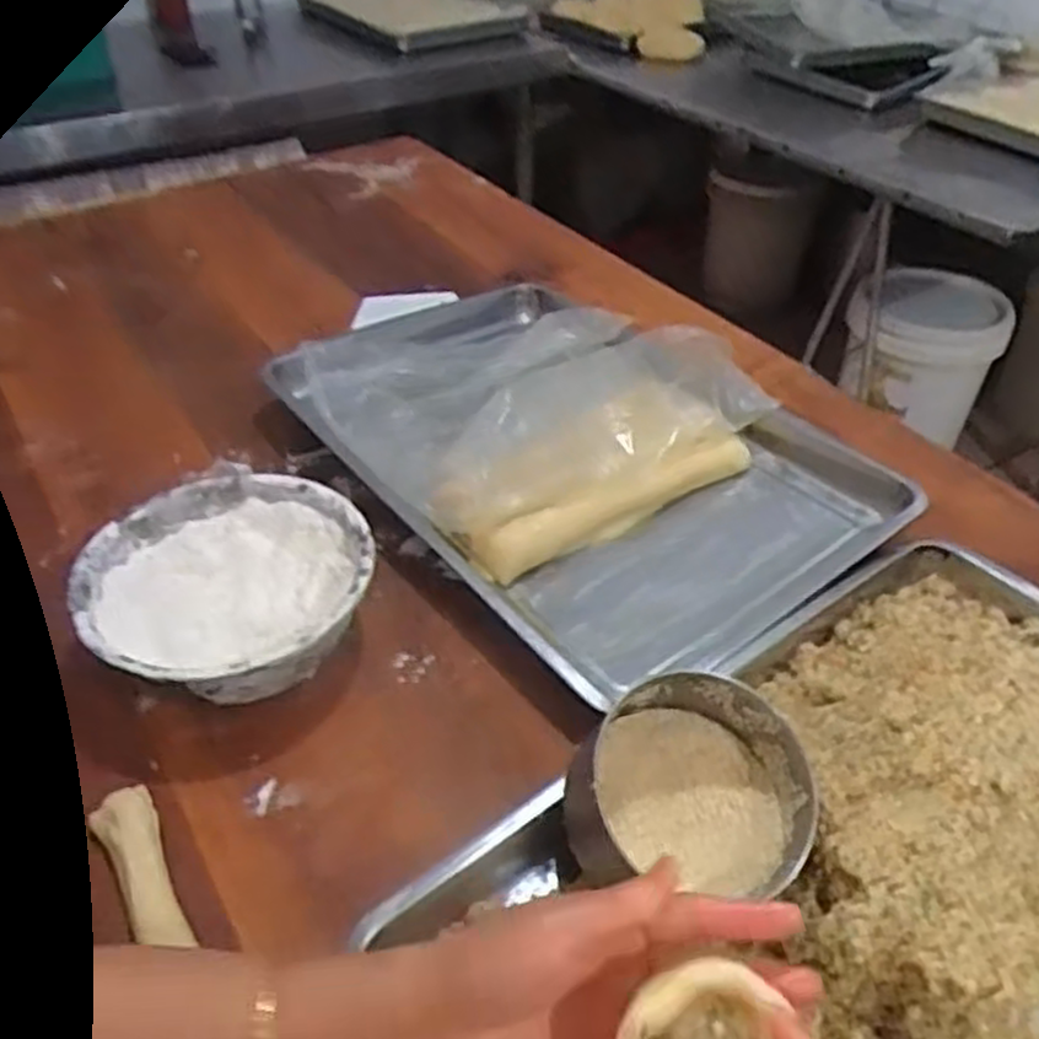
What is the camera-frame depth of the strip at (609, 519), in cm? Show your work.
Edges: (477, 566), (747, 447)
True size across the view ≈ 28.3 cm
Size in the image = √((747 − 477)² + (566 − 447)²) = 295 px
Focal length ≈ 930 px
Depth = focal length × true size / size in the image = 930 × 28.3 / 295 = 89.2 cm
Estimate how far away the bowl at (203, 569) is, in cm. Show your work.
Edges: (67, 579), (372, 579)
True size across the view ≈ 24.6 cm
Size in the image = 372 − 67 = 305 px
Depth = focal length × true size / size in the image = 930 × 24.6 / 305 = 75.0 cm
